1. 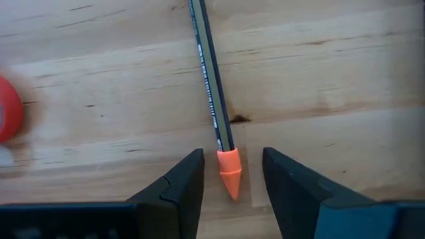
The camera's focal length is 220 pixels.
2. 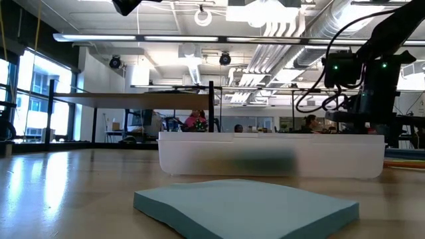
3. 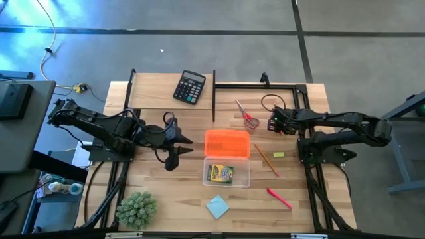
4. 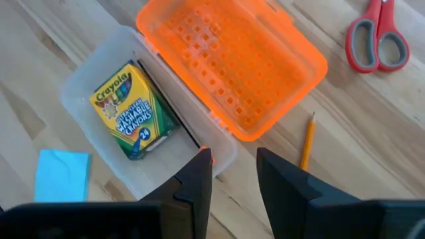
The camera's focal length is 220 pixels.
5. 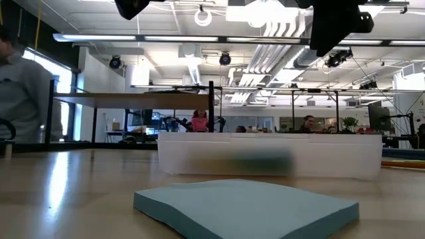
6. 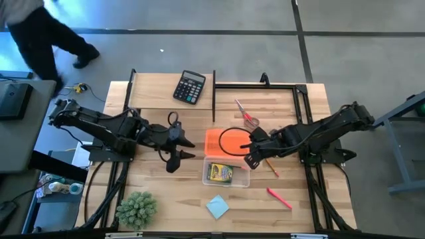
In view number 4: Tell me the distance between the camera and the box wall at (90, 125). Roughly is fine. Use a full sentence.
The camera sees the box wall at (90, 125) at a depth of 283 millimeters.
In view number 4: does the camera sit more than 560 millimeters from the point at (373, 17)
No
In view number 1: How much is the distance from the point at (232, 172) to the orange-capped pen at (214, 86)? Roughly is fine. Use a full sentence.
The estimated distance from the orange-capped pen at (214, 86) to the point at (232, 172) is 43 millimeters.
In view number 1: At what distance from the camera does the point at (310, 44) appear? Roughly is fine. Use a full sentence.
The estimated depth of the point at (310, 44) from the camera is 107 millimeters.
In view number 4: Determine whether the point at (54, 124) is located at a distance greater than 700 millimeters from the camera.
No
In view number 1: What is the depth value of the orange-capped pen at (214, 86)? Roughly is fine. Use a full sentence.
The camera's distance to the orange-capped pen at (214, 86) comes out to 106 millimeters.
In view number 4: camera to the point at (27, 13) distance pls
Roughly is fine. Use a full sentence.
By my estimate, the point at (27, 13) is 326 millimeters from the camera.
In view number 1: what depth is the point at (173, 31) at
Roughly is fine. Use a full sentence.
The distance between the lens and the point at (173, 31) is 110 millimeters.
